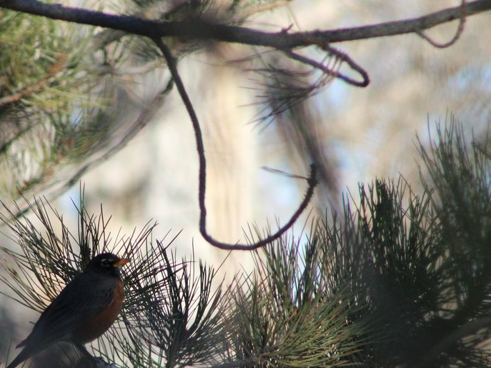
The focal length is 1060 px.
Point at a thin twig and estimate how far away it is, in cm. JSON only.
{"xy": [204, 170], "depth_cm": 121.4}
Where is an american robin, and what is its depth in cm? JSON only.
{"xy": [78, 310], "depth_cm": 137.9}
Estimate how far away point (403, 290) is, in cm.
103.4
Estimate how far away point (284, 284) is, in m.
1.08
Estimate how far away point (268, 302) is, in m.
1.09
